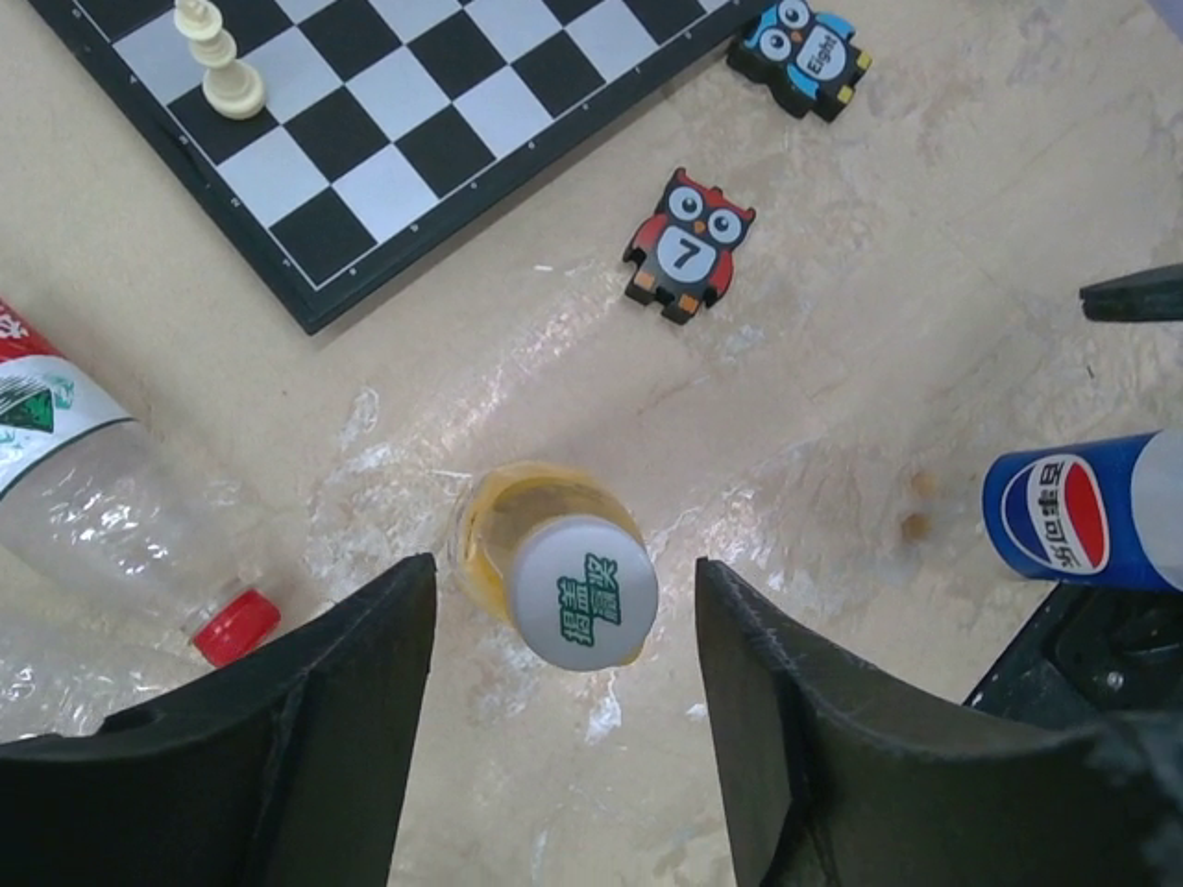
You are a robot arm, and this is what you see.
Q: Turned upside down by a half turn, would the image show the red cap at [248, 618] in its left half?
A: no
Q: In a list sorted by decreasing x-coordinate, would an object exactly at the image centre come before or after the red cap at [248, 618]?
A: before
Q: With two side-by-side cameras at this spot, which would have the smaller pixel offset between views: the red cap at [248, 618] or the yellow bottle at [548, 553]?
A: the red cap
Q: If the camera were focused on the yellow bottle at [548, 553], would switching to the red cap at [248, 618] mean focusing farther away?
A: yes
